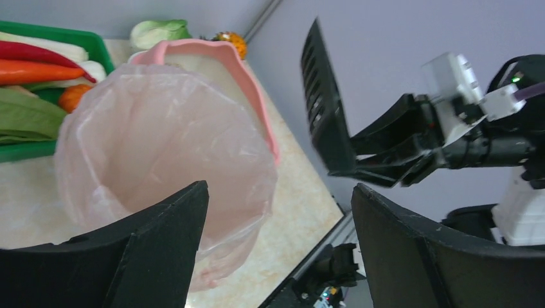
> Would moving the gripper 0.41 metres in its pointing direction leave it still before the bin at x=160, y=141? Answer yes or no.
No
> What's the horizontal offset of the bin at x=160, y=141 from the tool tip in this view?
Left by 16.2 centimetres
